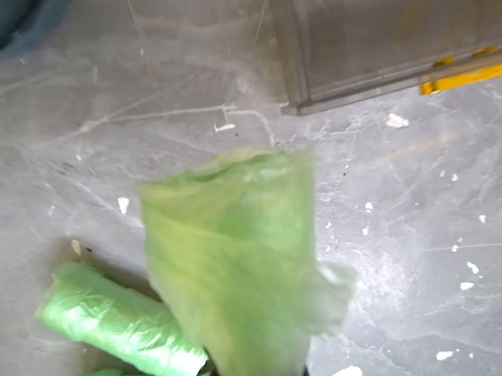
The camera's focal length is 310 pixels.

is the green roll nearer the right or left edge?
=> left
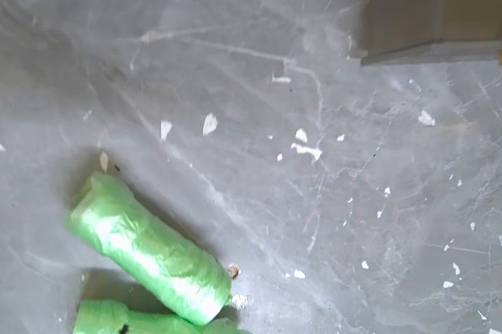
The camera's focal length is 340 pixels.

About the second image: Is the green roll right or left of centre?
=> left
